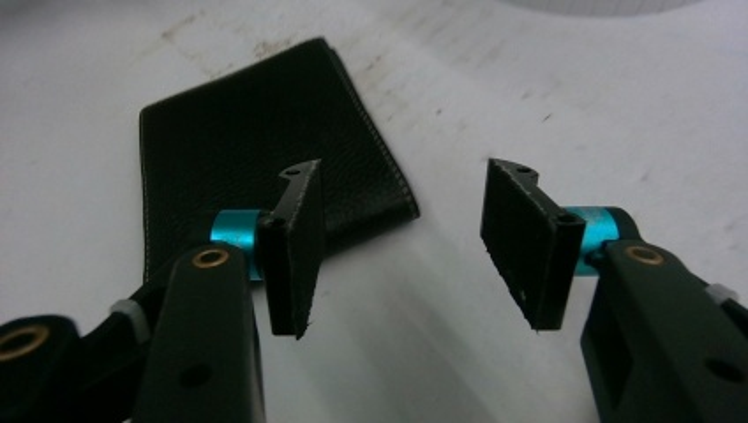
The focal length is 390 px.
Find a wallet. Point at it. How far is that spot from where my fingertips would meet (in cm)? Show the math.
Where the fingertips would meet: at (404, 233), depth ≈ 11.2 cm
Wallet: at (276, 117), depth ≈ 17.2 cm
Forward = object depth - fingertip depth = 17.2 - 11.2 = 6.0 cm
Right of the fingertips ≈ -5.3 cm
Down from the fingertips ≈ -4.9 cm
Distance = √(forward² + right² + down²) = √(6.0² + (-5.3)² + (-4.9)²) = 9.4 cm
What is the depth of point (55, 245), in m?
0.163
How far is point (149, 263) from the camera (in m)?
0.144
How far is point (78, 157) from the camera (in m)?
0.190
